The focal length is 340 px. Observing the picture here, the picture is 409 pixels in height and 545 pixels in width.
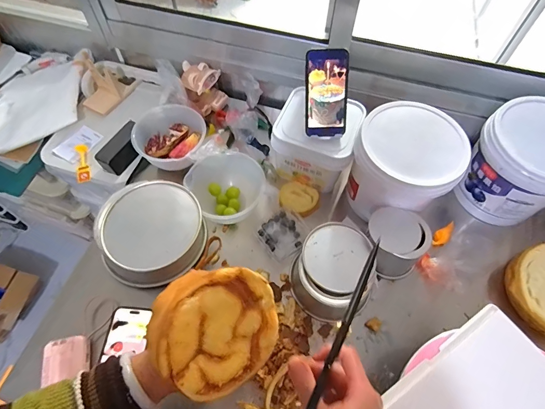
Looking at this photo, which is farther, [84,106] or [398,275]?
[84,106]

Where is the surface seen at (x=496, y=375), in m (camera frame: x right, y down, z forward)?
(0.339, 0.258, 0.515)

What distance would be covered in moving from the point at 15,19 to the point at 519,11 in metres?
2.352

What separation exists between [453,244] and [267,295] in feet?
1.531

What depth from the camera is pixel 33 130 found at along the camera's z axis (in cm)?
84.4

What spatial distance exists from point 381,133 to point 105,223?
1.758ft

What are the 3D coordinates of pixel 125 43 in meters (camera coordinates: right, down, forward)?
(-0.385, -0.420, 0.888)

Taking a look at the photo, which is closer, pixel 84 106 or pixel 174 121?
pixel 174 121

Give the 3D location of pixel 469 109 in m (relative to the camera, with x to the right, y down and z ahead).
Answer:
(0.470, -0.227, 0.811)

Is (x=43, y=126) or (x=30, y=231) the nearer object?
(x=43, y=126)

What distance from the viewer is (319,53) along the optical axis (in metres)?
0.621

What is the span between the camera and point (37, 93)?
89.6 centimetres

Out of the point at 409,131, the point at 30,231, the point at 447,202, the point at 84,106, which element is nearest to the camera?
the point at 409,131

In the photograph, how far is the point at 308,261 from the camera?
62.2 cm

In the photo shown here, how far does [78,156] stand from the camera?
0.808 meters

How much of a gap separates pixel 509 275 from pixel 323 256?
0.371m

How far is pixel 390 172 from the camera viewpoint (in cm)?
59.6

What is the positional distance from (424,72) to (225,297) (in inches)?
28.65

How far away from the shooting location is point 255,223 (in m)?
0.730

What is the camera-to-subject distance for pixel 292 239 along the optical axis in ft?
2.280

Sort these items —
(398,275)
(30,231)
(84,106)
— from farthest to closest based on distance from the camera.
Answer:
1. (30,231)
2. (84,106)
3. (398,275)

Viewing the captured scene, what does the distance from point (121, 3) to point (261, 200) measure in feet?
1.912

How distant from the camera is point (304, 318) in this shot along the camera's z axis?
0.638m
